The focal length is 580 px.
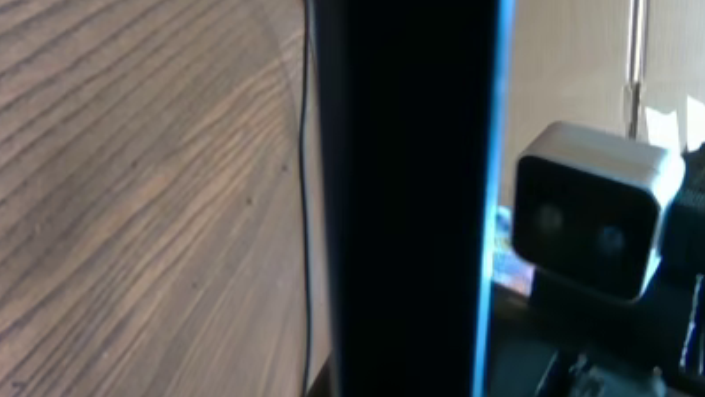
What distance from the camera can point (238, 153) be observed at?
0.35m

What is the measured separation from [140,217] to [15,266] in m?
0.07

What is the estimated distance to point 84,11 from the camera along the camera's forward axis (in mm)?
210

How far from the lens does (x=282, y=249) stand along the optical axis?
1.381ft

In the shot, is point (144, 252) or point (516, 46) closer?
point (144, 252)

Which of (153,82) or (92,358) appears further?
(153,82)

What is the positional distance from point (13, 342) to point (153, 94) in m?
0.12

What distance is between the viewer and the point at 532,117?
0.98 m

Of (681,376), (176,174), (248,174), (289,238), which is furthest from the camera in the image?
(289,238)

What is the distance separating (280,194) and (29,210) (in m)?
0.24

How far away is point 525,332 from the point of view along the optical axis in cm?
17.8

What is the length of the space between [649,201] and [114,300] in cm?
18.5

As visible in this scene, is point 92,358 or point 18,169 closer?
point 18,169

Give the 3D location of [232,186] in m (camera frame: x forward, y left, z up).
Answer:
(0.338, 0.067, 0.007)

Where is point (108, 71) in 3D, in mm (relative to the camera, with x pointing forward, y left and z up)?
(224, 92, 48)

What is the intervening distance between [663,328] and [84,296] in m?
0.19

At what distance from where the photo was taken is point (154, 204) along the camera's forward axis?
0.25 metres

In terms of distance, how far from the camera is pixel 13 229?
0.577ft

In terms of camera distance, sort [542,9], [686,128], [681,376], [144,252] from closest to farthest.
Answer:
[681,376], [144,252], [542,9], [686,128]

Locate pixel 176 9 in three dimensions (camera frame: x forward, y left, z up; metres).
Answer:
(0.279, 0.084, 0.091)

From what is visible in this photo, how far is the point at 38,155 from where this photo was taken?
0.19 meters

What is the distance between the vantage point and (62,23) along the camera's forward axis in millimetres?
199
